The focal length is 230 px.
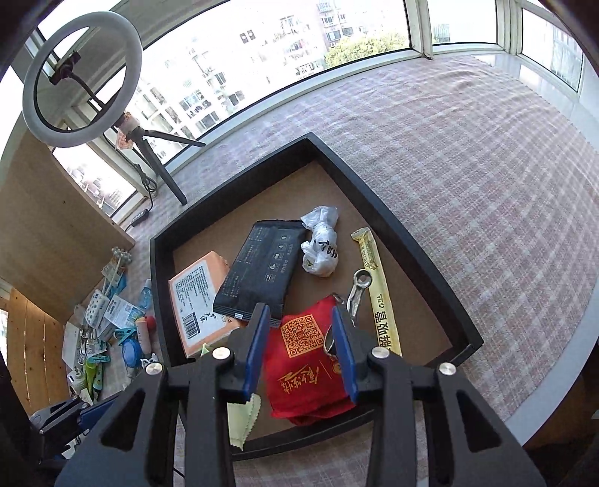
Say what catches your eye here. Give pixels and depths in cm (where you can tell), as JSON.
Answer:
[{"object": "black tray", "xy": [430, 262], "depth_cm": 18.8}, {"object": "light green cloth", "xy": [239, 423]}, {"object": "tripod", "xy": [82, 79]}, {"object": "metal clip", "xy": [355, 292]}, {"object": "red pouch", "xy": [303, 366], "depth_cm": 18.7}]

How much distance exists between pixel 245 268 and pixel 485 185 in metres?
0.350

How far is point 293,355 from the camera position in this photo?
19.4 centimetres

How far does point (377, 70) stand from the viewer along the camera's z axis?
1.481 ft

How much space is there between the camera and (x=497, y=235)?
0.704 ft

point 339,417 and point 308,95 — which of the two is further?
point 308,95

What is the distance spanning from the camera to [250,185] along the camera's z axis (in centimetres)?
34.5

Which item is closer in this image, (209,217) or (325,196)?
(325,196)

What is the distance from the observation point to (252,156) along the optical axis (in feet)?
1.368

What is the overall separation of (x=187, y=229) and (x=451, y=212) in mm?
399

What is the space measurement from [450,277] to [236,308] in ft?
0.785

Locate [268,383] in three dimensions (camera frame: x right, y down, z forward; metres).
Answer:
(-0.031, 0.131, 0.196)

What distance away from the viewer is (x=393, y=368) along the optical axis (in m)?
0.067

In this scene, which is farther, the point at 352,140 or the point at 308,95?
the point at 308,95

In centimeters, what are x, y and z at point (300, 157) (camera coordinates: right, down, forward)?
(0.1, -14.5, 34.2)

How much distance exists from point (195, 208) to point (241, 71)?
1.162 feet

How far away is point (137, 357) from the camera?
0.265 metres

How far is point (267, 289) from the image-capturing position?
237mm
